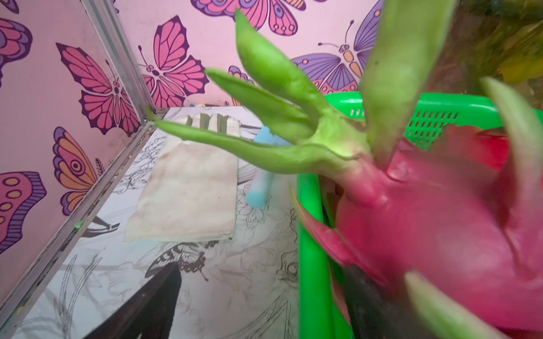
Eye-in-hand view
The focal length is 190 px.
point [318, 305] z-depth - 4 inches
viewer distance to point [101, 310] - 7 inches
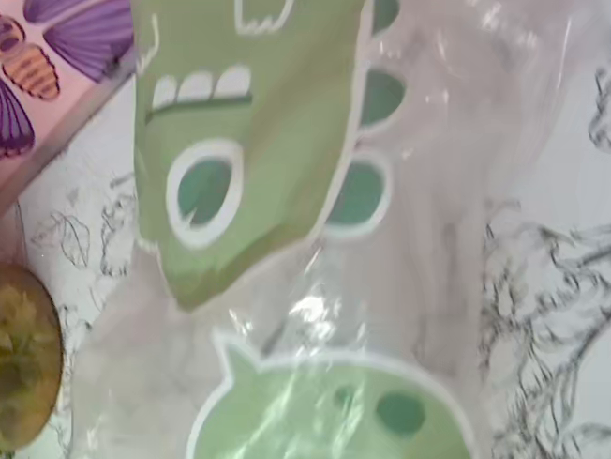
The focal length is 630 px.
point [99, 212] z-depth - 18 inches
viewer distance to point [253, 160] - 10 inches
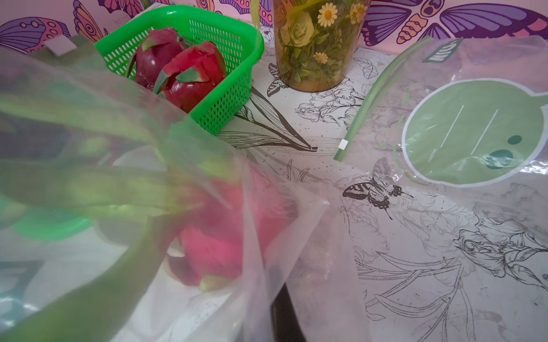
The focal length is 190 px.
point [469, 266] z-depth - 9 inches
viewer distance to point [445, 205] - 10 inches
